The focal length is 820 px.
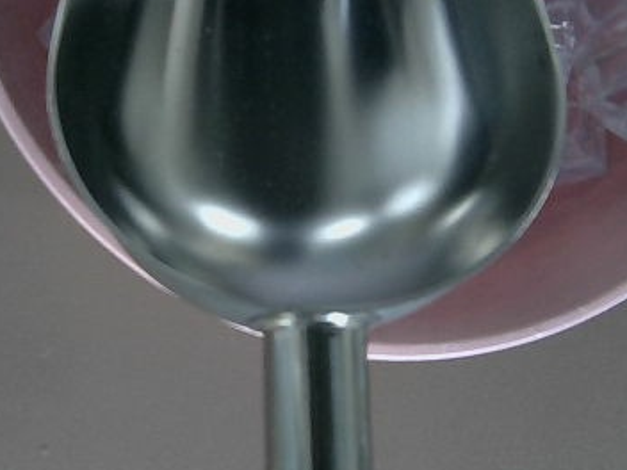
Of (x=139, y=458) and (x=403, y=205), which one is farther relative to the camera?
(x=139, y=458)

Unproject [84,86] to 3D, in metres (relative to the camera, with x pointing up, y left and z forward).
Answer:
(0.022, 0.033, 0.119)

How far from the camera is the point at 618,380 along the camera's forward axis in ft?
0.972

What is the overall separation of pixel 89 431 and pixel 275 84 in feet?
0.597

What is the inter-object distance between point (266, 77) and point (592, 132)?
14.5 centimetres

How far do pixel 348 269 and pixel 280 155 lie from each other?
0.017m

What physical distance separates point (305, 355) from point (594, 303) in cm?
10.0

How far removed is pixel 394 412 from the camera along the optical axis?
279mm

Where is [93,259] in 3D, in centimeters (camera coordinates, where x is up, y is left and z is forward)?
(-0.8, 7.0, 25.9)

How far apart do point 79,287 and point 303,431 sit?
0.171m

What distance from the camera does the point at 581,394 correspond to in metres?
0.293

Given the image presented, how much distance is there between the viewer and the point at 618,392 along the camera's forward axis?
0.972ft

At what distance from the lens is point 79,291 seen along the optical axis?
25.8 cm

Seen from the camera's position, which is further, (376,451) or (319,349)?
(376,451)

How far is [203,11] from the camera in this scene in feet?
0.372

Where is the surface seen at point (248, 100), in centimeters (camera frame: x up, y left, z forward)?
(1.8, 0.9, 11.0)

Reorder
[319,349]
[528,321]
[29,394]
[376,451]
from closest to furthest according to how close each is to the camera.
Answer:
1. [319,349]
2. [528,321]
3. [29,394]
4. [376,451]

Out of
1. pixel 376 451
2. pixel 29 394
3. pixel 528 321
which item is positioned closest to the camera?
pixel 528 321

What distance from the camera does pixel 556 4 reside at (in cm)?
23.8

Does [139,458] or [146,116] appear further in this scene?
[139,458]

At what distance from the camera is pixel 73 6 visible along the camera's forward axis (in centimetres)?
12.3

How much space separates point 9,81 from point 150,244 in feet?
0.238

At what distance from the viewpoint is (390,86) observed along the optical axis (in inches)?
4.40
